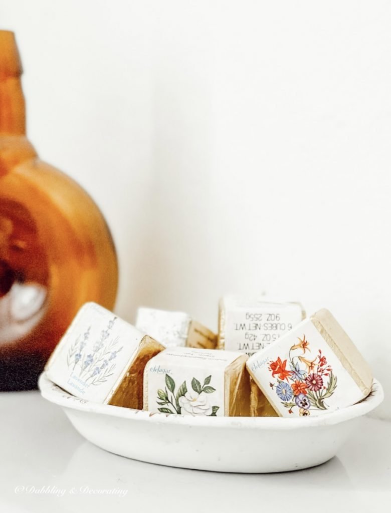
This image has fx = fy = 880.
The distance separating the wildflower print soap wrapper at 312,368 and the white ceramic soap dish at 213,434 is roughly 5.1 centimeters.
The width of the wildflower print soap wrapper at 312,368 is 4.1 centimeters.
